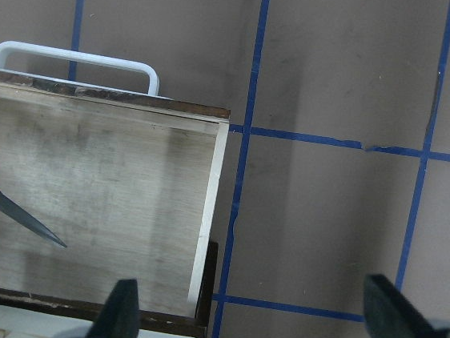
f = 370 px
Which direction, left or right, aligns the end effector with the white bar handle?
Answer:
Left.
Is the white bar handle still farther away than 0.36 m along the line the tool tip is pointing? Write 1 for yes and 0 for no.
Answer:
0
